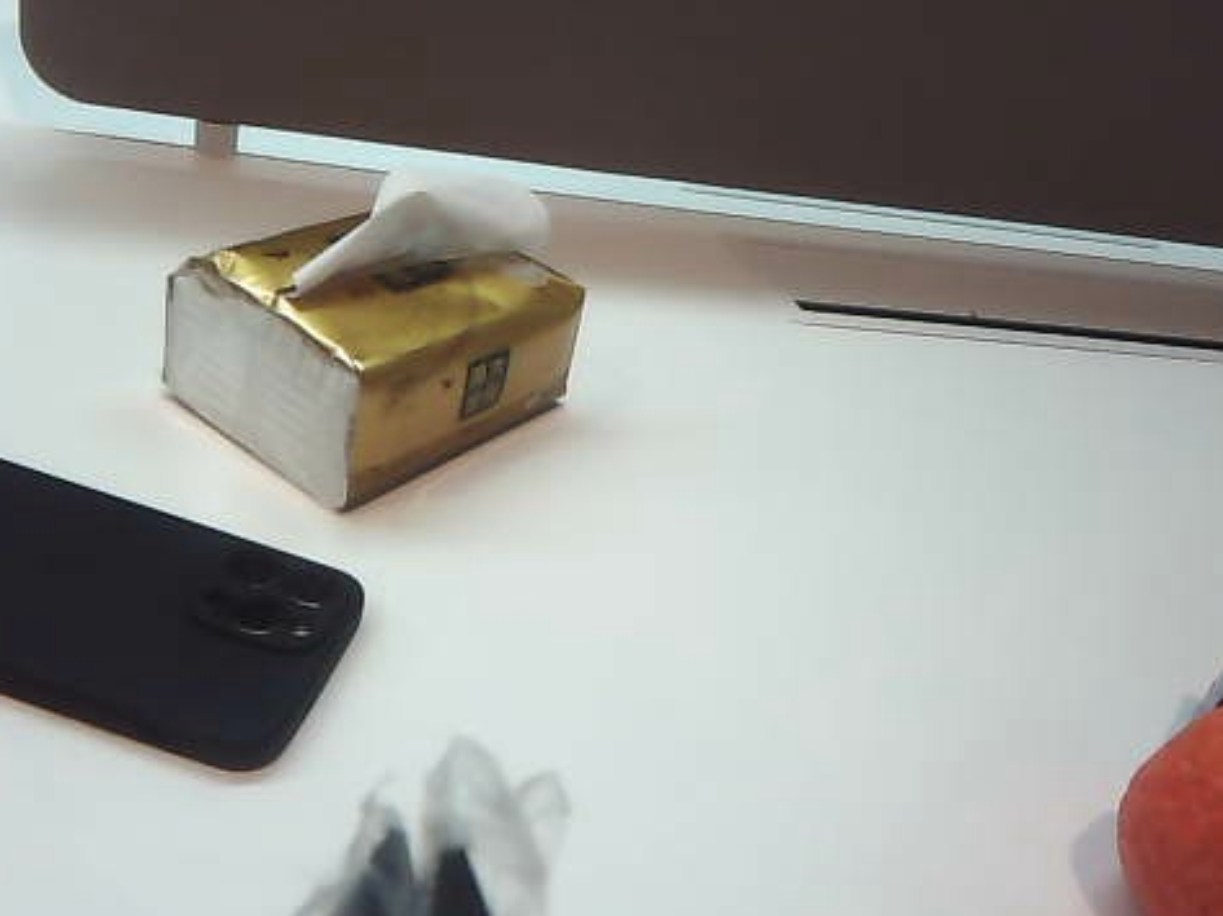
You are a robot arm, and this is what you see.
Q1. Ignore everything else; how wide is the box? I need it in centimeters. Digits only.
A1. 9.4

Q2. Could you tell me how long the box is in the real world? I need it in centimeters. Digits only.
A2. 15.9

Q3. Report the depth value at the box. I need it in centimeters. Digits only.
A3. 38.9

